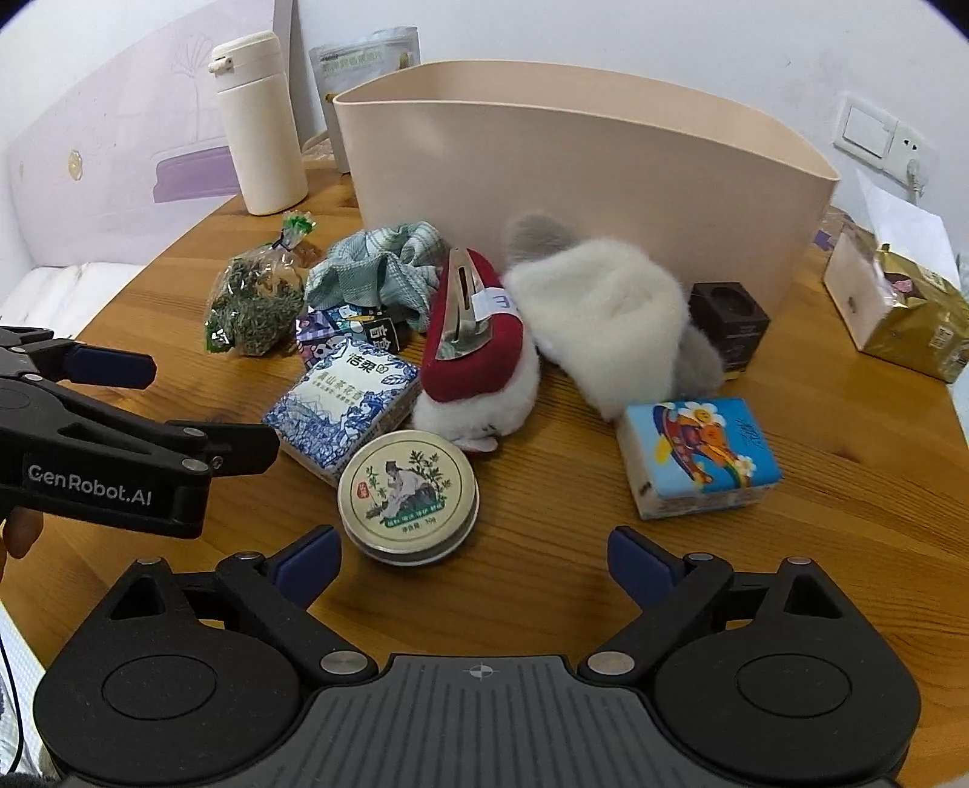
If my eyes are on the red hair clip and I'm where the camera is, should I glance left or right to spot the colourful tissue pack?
right
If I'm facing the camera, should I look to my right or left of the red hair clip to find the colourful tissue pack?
left
